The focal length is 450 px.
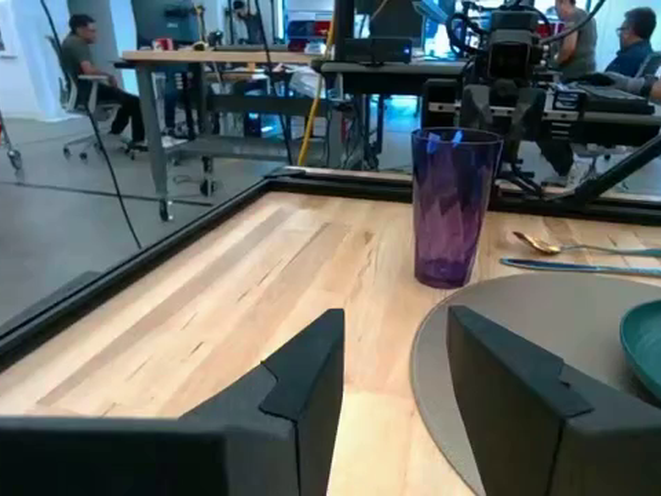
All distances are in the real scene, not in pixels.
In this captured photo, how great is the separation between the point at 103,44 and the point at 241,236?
195.87 inches

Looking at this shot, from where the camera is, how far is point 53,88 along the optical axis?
535.3 centimetres

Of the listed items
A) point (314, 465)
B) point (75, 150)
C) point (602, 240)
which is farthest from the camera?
point (75, 150)

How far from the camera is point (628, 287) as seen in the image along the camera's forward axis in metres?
0.473

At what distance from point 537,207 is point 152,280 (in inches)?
22.47

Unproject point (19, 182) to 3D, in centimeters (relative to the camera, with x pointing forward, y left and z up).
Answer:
(372.4, 249.7, 52.6)

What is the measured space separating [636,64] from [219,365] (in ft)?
11.454

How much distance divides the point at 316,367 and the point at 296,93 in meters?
3.594

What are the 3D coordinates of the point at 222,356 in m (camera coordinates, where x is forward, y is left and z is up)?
(0.376, 0.089, -0.090)

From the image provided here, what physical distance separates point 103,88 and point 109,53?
0.576 m

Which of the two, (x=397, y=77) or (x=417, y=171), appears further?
(x=397, y=77)

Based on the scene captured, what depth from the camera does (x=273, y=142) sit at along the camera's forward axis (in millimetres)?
3322

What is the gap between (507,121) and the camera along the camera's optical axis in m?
0.524

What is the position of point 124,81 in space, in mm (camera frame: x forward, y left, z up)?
(4498, 2017, 1631)

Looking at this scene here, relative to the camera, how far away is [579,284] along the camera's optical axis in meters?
0.481

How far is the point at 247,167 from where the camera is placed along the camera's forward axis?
394.0 centimetres

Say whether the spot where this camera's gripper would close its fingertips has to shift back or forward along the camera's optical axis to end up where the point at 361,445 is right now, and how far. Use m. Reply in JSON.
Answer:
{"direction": "forward", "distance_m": 0.179}

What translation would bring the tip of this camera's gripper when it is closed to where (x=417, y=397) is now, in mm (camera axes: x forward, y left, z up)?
(219, -49, -91)

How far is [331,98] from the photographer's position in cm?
114.1

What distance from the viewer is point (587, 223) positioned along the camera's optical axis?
656 mm

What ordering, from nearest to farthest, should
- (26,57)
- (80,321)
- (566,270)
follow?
1. (80,321)
2. (566,270)
3. (26,57)

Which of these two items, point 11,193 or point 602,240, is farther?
point 11,193

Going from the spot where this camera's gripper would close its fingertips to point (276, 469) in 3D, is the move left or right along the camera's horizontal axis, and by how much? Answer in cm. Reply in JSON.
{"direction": "left", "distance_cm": 2.3}

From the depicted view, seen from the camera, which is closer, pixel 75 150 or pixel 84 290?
pixel 84 290

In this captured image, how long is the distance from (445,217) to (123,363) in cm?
32.2

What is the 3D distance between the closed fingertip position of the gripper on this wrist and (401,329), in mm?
309

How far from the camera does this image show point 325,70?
1.049m
